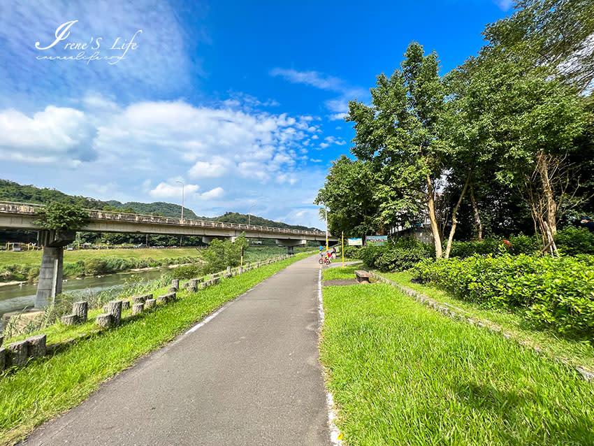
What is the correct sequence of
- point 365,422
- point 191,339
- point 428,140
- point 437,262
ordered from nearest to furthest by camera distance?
point 365,422, point 191,339, point 437,262, point 428,140

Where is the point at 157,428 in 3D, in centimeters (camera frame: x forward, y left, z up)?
(254, 143, -210)

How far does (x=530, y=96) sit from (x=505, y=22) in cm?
834

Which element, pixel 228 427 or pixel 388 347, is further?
pixel 388 347

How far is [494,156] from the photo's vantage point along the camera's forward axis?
10133 mm

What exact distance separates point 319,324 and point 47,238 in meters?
27.2

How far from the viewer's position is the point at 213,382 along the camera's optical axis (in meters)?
3.40

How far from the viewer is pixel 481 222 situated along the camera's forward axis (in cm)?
1919

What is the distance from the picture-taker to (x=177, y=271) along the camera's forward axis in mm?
18781

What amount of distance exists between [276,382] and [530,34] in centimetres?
2085

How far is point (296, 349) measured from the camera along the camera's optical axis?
454 cm

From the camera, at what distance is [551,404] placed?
233cm

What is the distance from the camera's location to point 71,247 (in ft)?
174

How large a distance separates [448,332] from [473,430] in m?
2.46

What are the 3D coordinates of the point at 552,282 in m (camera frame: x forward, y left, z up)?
(4.01, -4.14, -0.96)

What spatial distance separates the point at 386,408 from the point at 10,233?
80.5 m

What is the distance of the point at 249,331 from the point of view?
18.2 feet

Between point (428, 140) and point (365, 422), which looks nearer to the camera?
point (365, 422)

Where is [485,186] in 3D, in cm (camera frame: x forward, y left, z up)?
(1159, -882, 172)

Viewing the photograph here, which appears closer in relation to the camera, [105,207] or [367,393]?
[367,393]

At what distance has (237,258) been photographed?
22.5 meters

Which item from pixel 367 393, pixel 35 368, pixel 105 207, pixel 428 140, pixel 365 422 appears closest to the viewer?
pixel 365 422

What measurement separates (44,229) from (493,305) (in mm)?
30472
